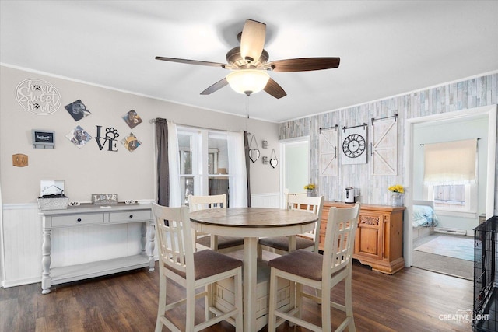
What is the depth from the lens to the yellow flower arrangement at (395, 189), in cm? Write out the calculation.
Opposite edges: (388, 187), (404, 189)
Real span across the view ≈ 23.5 cm
Span in the image = √((404 - 388)² + (189 - 187)²) = 16 px
Focal length ≈ 250 px
Distance = focal length × real span / span in the image = 250 × 23.5 / 16 = 367.2 cm
